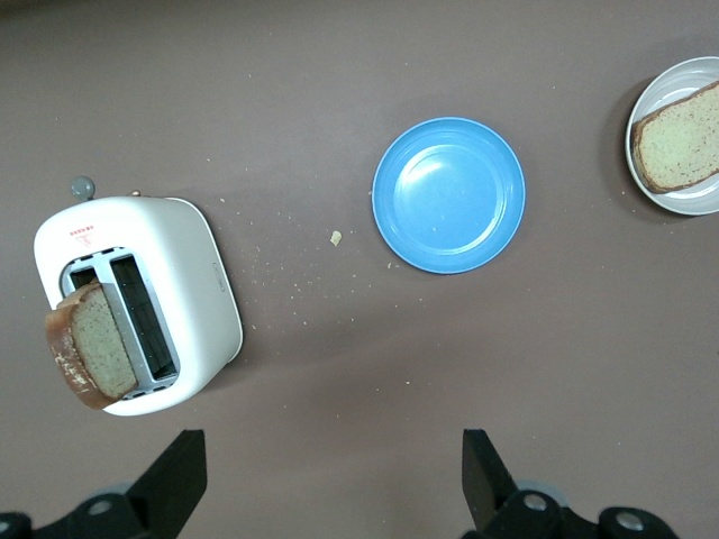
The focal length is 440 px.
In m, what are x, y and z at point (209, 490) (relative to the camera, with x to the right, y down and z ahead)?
(-0.223, 0.313, 0.626)

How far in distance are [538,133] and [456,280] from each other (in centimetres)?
22.3

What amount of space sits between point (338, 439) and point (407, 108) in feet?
1.528

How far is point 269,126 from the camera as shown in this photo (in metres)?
0.565

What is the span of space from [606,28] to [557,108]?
0.383ft

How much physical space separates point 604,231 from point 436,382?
31.1 cm

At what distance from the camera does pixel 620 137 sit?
0.579m

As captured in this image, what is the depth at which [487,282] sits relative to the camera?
0.598 meters

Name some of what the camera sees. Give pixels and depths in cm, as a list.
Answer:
- white toaster (208, 292): 49.7 cm
- beige plate (663, 201): 57.2 cm
- blue plate (449, 194): 57.4 cm

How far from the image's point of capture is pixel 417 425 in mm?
620

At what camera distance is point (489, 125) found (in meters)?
0.573

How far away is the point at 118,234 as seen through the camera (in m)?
0.417

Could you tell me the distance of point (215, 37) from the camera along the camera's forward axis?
550 millimetres

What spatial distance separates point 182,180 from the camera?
1.871ft

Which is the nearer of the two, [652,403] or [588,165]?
[588,165]

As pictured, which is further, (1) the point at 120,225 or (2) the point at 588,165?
(2) the point at 588,165

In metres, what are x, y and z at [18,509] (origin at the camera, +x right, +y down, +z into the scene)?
(-0.494, 0.337, 0.622)

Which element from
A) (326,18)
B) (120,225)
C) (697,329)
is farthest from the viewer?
(697,329)
